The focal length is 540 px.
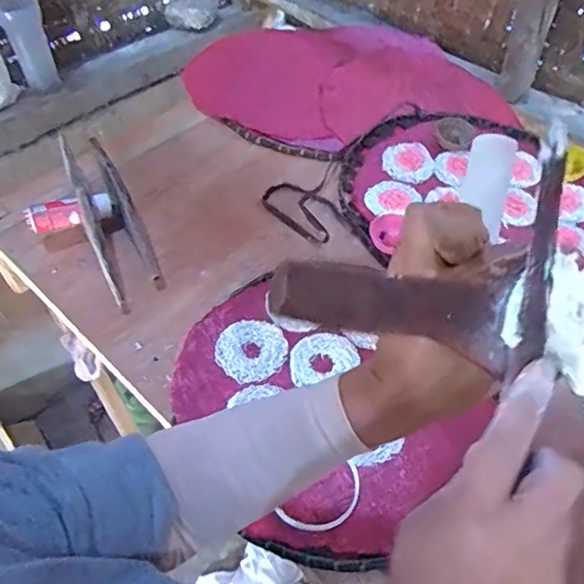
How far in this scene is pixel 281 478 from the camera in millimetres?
356

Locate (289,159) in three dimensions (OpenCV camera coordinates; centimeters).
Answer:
(-0.4, -20.0, 82.0)

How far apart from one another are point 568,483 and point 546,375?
4.9 cm

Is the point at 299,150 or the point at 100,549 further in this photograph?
the point at 299,150

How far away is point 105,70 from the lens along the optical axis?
1.082m

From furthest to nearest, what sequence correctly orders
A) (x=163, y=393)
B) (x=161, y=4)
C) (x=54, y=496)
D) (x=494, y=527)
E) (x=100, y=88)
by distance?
1. (x=161, y=4)
2. (x=100, y=88)
3. (x=163, y=393)
4. (x=54, y=496)
5. (x=494, y=527)

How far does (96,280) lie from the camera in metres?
0.653

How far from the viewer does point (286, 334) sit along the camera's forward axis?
2.042 ft

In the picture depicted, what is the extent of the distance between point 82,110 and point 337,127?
522 mm

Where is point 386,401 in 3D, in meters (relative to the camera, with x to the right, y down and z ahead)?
(0.054, 0.063, 0.313)

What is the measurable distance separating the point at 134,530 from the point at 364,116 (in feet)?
2.495

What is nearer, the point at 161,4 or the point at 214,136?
the point at 214,136

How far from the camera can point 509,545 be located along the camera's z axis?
231mm

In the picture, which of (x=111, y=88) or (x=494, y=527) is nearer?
(x=494, y=527)

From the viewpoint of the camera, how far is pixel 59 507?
0.967ft

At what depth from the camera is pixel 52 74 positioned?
1.069 metres

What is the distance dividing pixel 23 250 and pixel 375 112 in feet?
1.931

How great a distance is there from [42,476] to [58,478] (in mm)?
11

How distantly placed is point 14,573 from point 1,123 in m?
0.933

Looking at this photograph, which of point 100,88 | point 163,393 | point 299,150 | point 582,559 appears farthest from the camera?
point 100,88

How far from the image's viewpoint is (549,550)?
0.240 meters

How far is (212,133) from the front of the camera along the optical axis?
83.3cm

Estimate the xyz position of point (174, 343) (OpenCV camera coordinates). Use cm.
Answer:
(-13.4, 5.9, 61.8)
